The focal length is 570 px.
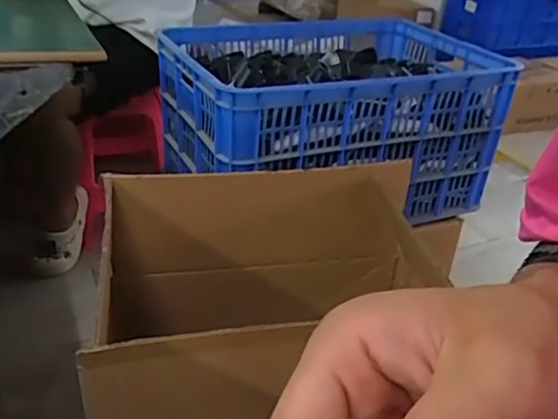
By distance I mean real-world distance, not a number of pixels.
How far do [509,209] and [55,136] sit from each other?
1.54 metres

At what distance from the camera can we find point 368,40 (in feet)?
4.07

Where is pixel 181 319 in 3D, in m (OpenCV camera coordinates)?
(-0.161, 0.183, 0.938)

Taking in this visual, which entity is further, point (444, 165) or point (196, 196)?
point (444, 165)

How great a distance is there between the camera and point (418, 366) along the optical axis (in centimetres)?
17.5

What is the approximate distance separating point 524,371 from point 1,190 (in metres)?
1.47

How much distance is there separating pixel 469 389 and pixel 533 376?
0.02 meters

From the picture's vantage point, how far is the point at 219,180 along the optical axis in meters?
0.84

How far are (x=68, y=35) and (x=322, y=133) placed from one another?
55.3 centimetres

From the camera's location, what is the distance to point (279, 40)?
114.4 cm

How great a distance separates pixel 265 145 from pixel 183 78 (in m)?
0.22

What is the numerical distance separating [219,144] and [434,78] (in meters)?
0.37

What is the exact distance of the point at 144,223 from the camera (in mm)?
841

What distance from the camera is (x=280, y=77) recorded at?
1.01 m

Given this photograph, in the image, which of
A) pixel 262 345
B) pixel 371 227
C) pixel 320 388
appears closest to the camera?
pixel 320 388

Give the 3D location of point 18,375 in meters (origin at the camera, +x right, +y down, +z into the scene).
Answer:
(-0.519, 0.331, 1.130)

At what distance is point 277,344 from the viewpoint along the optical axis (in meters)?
0.56

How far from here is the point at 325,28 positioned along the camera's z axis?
1.24m

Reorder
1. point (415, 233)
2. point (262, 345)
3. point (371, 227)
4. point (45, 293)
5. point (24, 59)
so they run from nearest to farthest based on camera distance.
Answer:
point (262, 345) < point (24, 59) < point (371, 227) < point (415, 233) < point (45, 293)

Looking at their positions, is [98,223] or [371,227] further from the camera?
[98,223]

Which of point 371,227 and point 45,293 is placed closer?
point 371,227

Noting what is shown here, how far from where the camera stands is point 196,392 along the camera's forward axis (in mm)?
578

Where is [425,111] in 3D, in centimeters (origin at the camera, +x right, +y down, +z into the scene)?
(24.9, -16.6, 95.7)
